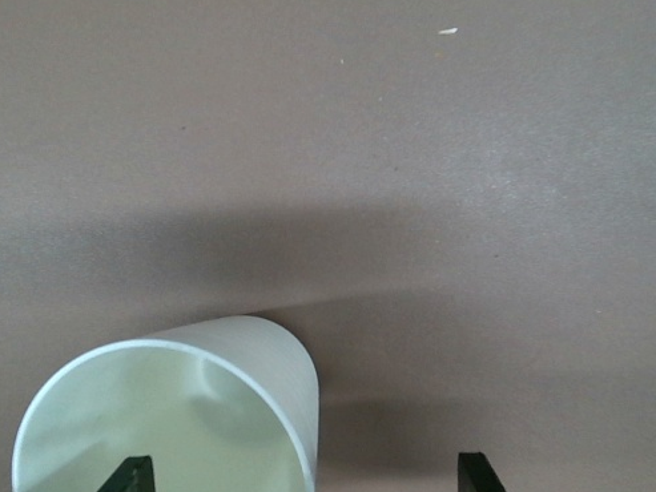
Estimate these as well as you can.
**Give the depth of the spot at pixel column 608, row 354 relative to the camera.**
about 0.186 m

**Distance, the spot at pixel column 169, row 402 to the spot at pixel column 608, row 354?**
about 0.166 m

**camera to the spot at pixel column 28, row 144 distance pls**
about 0.207 m

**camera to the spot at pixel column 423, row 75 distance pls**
about 0.188 m

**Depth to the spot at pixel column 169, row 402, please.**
about 0.195 m

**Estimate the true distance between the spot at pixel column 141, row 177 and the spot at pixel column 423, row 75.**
about 0.113 m

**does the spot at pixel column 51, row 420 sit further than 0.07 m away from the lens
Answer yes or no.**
yes

